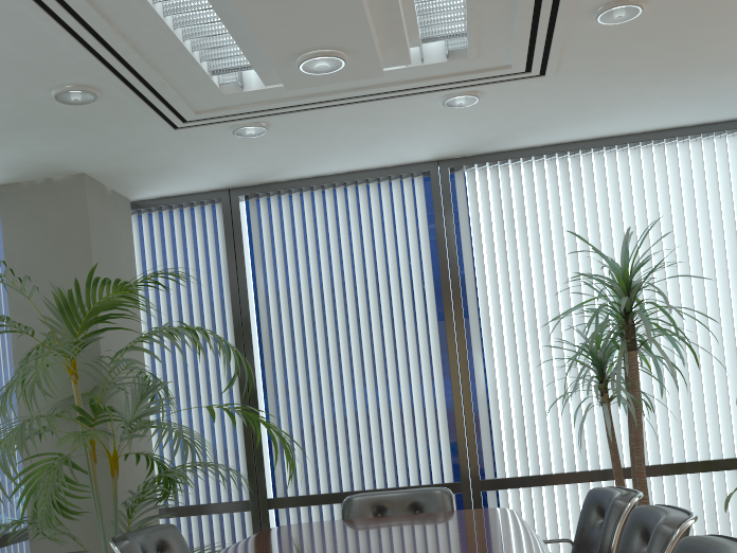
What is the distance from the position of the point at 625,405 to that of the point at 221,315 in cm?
294

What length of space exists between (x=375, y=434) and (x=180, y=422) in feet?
4.82

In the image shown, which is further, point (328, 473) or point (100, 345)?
point (328, 473)

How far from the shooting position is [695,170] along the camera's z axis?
6.63 meters

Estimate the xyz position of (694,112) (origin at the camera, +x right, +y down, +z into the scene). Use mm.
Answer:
(2097, -1040, 6257)

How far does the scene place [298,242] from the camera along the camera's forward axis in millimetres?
6894

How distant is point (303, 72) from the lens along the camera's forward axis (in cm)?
427

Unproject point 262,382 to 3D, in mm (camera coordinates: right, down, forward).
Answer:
(-783, 780, 6813)

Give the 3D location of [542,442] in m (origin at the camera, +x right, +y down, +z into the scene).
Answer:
(1.22, 1.16, 6.48)

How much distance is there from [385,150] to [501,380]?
178cm

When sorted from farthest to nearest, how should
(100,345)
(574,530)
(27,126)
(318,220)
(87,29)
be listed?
(318,220), (574,530), (100,345), (27,126), (87,29)

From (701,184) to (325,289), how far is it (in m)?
2.70

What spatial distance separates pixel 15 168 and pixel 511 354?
3.50m

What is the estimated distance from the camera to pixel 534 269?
6672mm

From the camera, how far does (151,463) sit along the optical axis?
5432 millimetres

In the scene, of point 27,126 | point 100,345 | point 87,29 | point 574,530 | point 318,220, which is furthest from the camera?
point 318,220

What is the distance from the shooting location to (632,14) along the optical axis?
14.8ft

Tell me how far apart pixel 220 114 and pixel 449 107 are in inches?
51.6

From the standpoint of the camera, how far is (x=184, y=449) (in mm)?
4618

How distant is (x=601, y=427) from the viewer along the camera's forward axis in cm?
645

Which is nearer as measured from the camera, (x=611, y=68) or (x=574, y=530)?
(x=611, y=68)

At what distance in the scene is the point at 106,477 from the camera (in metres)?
5.83

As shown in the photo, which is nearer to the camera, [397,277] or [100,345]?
[100,345]
